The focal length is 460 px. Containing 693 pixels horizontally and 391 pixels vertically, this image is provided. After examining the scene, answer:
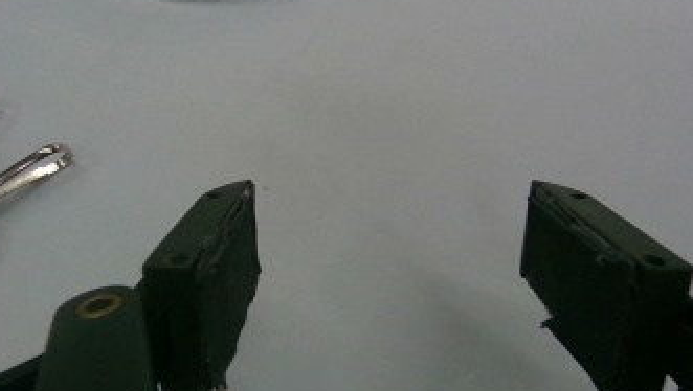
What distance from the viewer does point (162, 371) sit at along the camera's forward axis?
2.70 inches

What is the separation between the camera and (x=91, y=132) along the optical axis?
164 mm

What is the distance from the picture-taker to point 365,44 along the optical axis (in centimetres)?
18.4

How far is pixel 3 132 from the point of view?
0.538 feet

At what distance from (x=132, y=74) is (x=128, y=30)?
0.027m

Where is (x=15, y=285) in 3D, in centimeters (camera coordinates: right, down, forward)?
(-9.8, 2.7, 13.5)

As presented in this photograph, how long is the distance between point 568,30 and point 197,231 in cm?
17.9

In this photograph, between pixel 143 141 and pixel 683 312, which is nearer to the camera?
pixel 683 312

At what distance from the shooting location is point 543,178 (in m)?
0.152

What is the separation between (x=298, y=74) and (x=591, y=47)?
0.120 m

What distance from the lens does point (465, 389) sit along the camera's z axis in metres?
0.119

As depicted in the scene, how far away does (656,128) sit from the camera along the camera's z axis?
0.162 meters

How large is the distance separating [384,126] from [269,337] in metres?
0.082

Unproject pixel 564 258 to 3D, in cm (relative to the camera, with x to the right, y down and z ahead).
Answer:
(3.9, 1.1, 8.2)

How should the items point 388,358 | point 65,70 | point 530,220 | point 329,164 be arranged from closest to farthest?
point 530,220, point 388,358, point 329,164, point 65,70

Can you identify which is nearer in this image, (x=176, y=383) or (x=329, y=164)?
(x=176, y=383)

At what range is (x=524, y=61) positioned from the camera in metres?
0.179

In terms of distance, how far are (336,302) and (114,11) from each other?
163mm

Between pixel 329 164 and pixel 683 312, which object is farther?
pixel 329 164

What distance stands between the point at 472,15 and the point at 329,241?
0.121 m

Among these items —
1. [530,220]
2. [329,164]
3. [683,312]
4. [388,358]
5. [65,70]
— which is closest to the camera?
[683,312]

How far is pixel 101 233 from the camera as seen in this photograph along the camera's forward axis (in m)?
0.143

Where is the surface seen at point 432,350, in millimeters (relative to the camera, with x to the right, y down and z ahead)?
(23, 42, 125)
